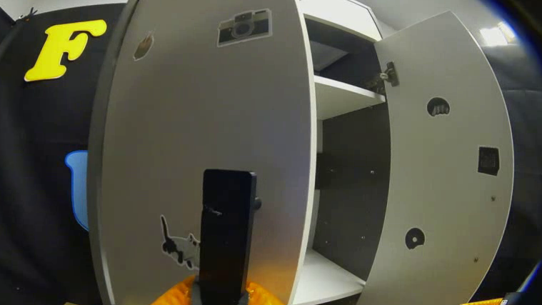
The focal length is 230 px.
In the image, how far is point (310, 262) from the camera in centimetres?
54.5

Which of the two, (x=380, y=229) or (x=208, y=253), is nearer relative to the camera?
(x=208, y=253)

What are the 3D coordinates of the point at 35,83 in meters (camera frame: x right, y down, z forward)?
(-0.742, -0.306, 0.418)

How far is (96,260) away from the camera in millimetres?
204

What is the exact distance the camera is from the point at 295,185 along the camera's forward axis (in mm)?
133

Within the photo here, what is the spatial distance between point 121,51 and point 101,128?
0.132 m

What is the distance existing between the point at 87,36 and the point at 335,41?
78.9 cm

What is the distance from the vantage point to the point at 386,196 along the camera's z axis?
1.347ft

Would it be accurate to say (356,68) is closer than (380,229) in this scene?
No

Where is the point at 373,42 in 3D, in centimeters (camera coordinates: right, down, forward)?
(24.8, -28.3, 43.0)

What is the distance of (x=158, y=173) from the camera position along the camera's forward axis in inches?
6.79

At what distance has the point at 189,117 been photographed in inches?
6.44

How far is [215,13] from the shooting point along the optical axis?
166 millimetres

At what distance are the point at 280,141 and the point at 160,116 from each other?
112 millimetres

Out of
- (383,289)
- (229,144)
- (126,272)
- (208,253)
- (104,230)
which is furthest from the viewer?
(383,289)

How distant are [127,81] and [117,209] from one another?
0.169m

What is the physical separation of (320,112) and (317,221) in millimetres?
358

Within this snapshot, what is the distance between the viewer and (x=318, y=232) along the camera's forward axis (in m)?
0.644

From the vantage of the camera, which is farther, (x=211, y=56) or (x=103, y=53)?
(x=103, y=53)

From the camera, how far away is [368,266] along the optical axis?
16.46 inches

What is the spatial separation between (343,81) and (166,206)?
55.7 cm

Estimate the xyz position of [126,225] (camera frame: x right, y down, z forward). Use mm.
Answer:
(-148, 85, 191)

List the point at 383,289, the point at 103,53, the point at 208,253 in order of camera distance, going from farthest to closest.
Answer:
the point at 103,53, the point at 383,289, the point at 208,253
